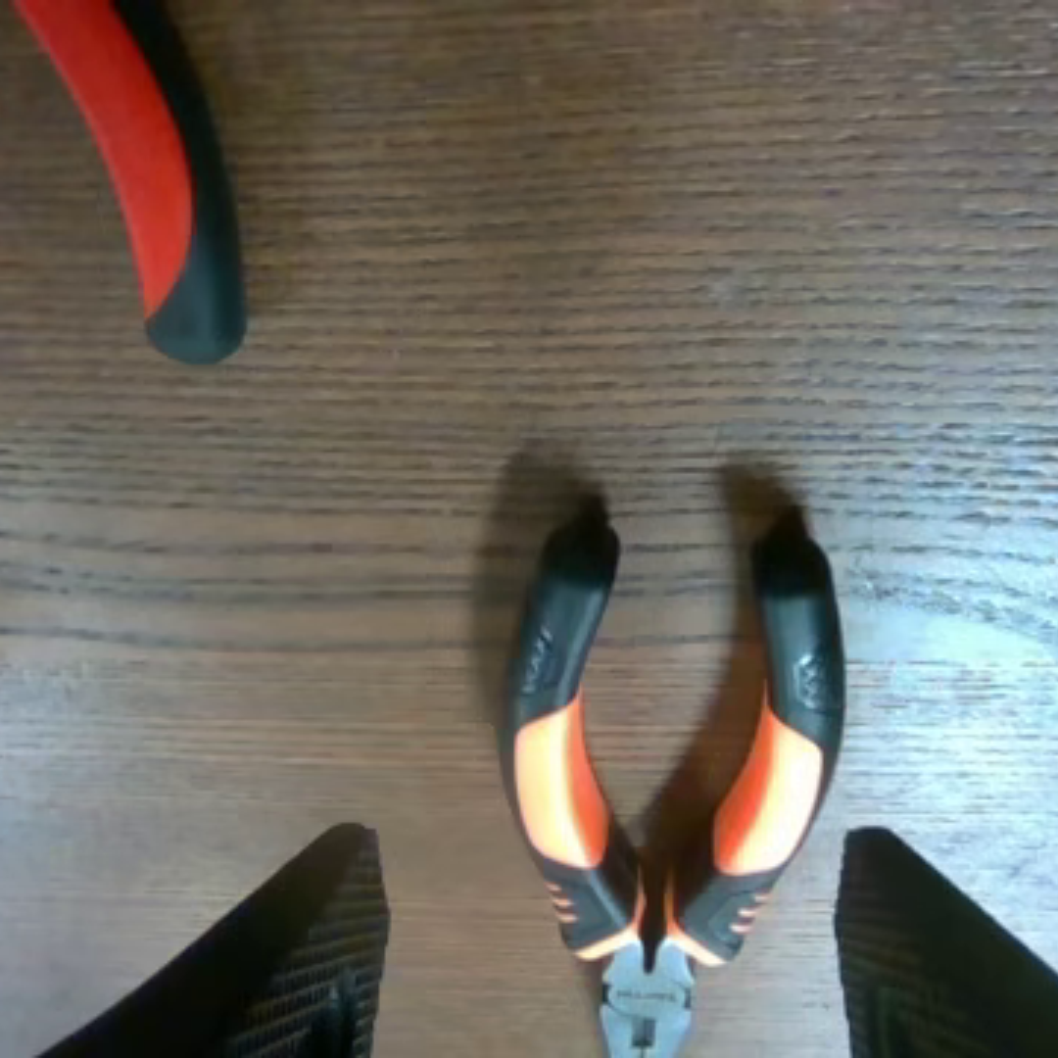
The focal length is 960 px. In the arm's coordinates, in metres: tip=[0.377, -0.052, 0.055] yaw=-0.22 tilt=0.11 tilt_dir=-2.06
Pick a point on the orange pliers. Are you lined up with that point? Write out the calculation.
Orange pliers: pixel (727, 868)
Where the gripper would land: (618, 562)
Offset right in the image ≈ 0.020 m
Offset up in the image ≈ -0.056 m
Image right, in the arm's axes = (cos(yaw), sin(yaw)) = (cos(-0.22), sin(-0.22)) = (0.976, -0.218)
Image up, in the arm's axes = (-sin(yaw), cos(yaw)) = (0.218, 0.976)
Move = offset right × image right + offset up × image up = 0.020 × (0.976, -0.218) + (-0.056) × (0.218, 0.976) = (0.007, -0.059) m
New position = tip + move = (0.377, -0.052) + (0.007, -0.059) = (0.384, -0.111) m
Length of the move = √(0.007² + (-0.059)²) = 0.059 m
Lined up (within 0.02 m)? 0.059 ≥ 0.02, so no
